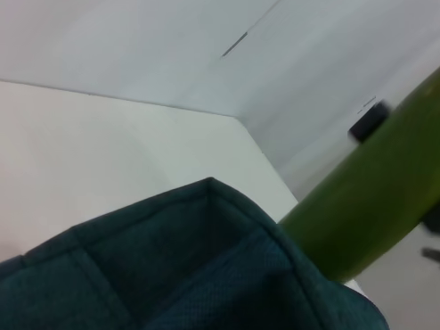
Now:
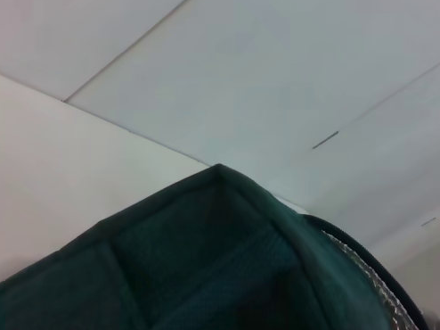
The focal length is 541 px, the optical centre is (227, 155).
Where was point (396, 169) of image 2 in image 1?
[322, 60]
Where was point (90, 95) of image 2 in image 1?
out of view
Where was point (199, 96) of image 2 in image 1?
[60, 24]
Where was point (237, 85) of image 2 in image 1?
[103, 3]
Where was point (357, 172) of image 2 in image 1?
[280, 71]
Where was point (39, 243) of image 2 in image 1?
out of view
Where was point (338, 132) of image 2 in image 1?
[245, 34]
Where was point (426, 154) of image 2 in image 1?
[350, 39]
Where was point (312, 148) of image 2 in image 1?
[221, 56]
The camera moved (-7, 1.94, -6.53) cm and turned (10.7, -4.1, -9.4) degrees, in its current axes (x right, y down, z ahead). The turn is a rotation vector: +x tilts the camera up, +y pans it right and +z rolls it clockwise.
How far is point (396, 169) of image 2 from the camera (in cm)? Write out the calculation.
Match in image 1: (322, 60)
Lens distortion: small
With the camera's turn undone = (322, 60) rotated by (-10.7, 4.1, 9.4) degrees = (367, 181)
Shift in x = 367 - 396 = -29 px
Pixels from centre = 367 - 227 = 140 px
Depth = (focal length * move right - pixels from centre * move ahead) / shift = (541 * (-7) - 140 * (-6.53)) / (-29) = (-3787 - (-914.2)) / (-29) = -2872.8 / (-29) = 99.1 cm
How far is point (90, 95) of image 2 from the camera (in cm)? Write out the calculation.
Match in image 1: out of view, so can't triangulate
Estimated depth ~ 50.8 cm
